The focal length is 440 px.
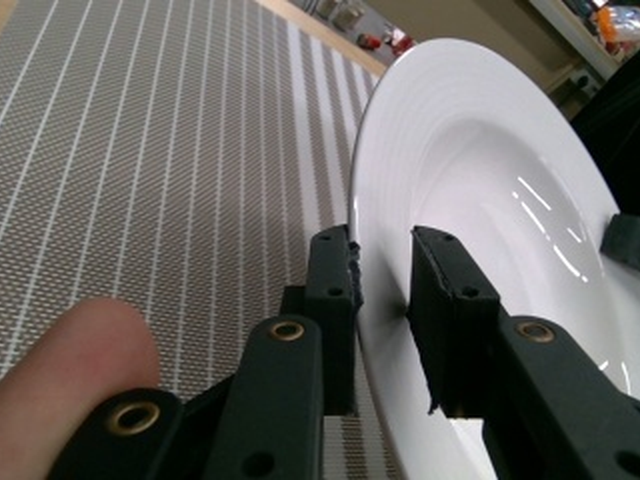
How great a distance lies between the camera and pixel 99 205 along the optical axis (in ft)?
0.587

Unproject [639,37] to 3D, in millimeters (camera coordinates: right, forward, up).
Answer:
(1337, 1732, 852)

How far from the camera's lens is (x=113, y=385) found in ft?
0.213

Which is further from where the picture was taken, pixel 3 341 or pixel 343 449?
pixel 343 449

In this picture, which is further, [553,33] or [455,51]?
[553,33]

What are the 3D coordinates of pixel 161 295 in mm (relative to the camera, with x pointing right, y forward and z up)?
(-63, 175, -22)

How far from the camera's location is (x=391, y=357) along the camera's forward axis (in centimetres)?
8.8

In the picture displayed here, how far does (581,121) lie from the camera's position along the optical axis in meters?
1.442

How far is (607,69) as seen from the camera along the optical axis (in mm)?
1594

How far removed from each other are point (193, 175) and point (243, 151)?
0.039 meters

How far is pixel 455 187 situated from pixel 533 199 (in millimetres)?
54

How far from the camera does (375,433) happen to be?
201 mm

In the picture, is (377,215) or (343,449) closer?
(377,215)

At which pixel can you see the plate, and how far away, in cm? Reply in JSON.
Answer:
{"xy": [481, 201], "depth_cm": 19.4}

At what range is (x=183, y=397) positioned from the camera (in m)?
0.159

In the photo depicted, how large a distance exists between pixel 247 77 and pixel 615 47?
6.427 feet

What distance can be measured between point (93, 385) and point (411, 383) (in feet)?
0.189

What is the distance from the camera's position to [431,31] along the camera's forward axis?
161.5 cm
